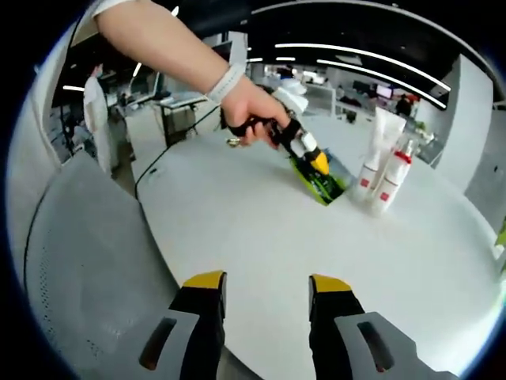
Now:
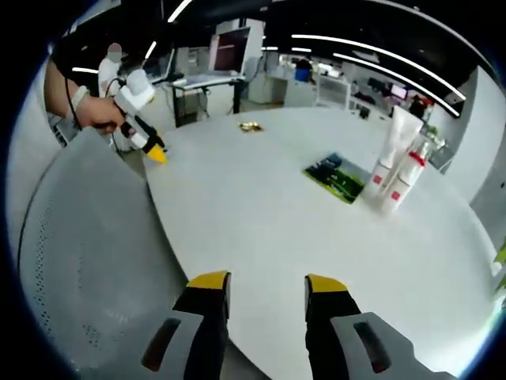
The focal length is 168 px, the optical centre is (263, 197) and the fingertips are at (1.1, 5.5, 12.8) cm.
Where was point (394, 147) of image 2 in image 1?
[379, 149]
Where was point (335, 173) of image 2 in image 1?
[325, 179]
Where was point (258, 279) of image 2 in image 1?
[254, 285]
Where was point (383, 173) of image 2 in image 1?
[369, 176]
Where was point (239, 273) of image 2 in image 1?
[234, 279]
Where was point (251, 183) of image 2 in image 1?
[242, 195]
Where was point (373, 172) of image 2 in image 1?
[360, 175]
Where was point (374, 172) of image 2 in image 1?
[360, 175]
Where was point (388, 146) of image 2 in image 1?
[372, 148]
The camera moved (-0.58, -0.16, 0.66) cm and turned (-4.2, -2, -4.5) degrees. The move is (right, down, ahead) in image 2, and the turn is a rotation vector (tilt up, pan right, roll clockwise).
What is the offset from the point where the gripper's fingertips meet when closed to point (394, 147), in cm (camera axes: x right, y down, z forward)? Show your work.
Same point in image 1: (379, 149)
Lens distortion: too large to triangulate
Depth ~ 20.9 cm
Right of the camera ~ 22.2 cm
Down from the camera ~ -8.5 cm
Offset = (right, down, depth) - fingertips = (22.2, -8.5, 20.9) - (1.1, 5.5, 12.8) = (21.1, -14.0, 8.1) cm
Between the fingers? no
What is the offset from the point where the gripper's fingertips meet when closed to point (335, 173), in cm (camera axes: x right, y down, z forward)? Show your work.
Same point in image 1: (325, 179)
Lens distortion: small
Without the rotation = (325, 179) rotated by (4.2, 2, 4.5) degrees = (334, 171)
Shift in y = 171 - 173 = -2 px, too small to triangulate
Depth ~ 32.2 cm
Right of the camera ~ 14.9 cm
Down from the camera ~ -5.0 cm
Offset = (right, down, depth) - fingertips = (14.9, -5.0, 32.2) - (1.1, 5.5, 12.8) = (13.8, -10.5, 19.4) cm
Between the fingers? no
